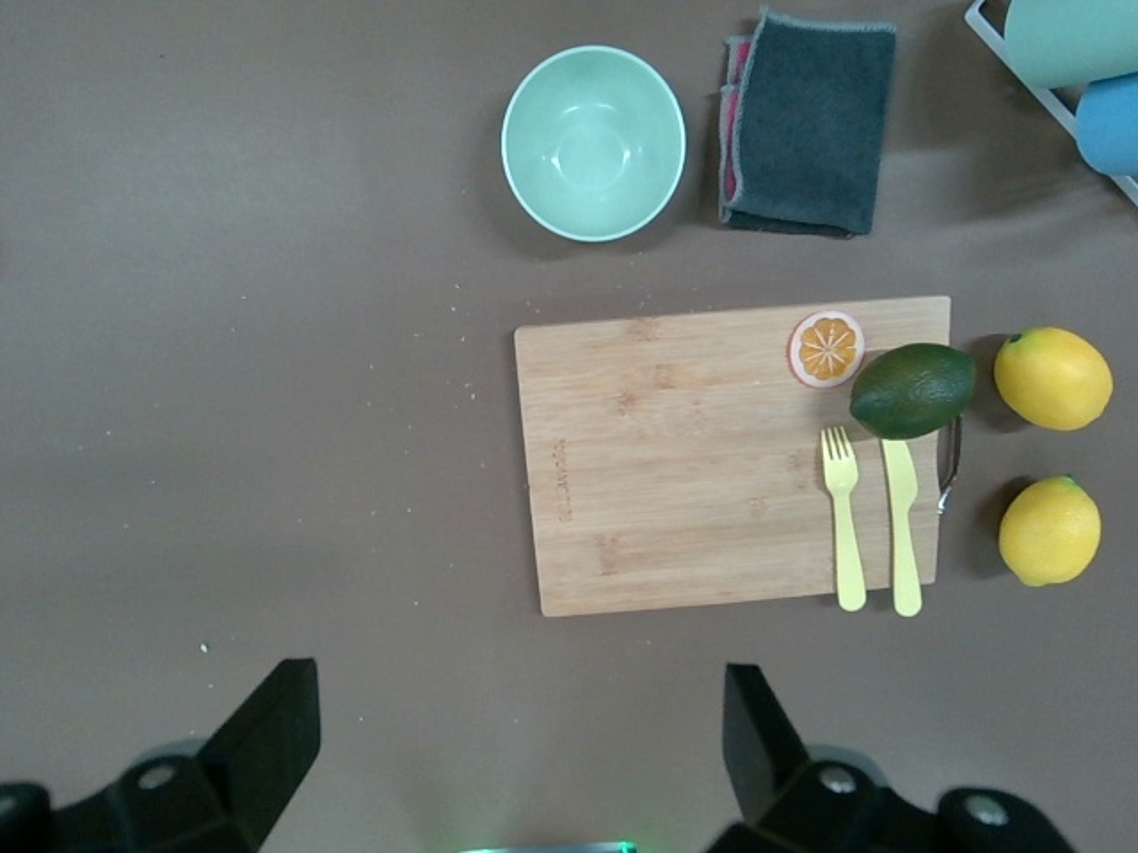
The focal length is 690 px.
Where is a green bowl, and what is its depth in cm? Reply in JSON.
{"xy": [594, 143], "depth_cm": 48.4}
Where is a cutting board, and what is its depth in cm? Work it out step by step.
Position in the image: (673, 461)
Edge pixels: (731, 312), (753, 599)
Apparent size = √((753 - 731)² + (599 - 312)²) = 288 px
True size ≈ 23.8 cm
Depth = focal length × true size / apparent size = 690 × 23.8 / 288 = 57.0 cm
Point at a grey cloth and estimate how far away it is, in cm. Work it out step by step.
Position in the image: (804, 137)
Edge pixels: (726, 115), (882, 133)
Apparent size = √((882 - 726)² + (133 - 115)²) = 157 px
True size ≈ 11.3 cm
Depth = focal length × true size / apparent size = 690 × 11.3 / 157 = 49.7 cm
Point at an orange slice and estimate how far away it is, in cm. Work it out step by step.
Position in the image: (827, 342)
Edge pixels: (790, 349), (865, 349)
Apparent size = 865 - 790 = 75 px
True size ≈ 5.7 cm
Depth = focal length × true size / apparent size = 690 × 5.7 / 75 = 52.4 cm
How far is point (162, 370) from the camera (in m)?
0.531
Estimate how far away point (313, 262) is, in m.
0.514
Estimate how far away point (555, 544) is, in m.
0.557
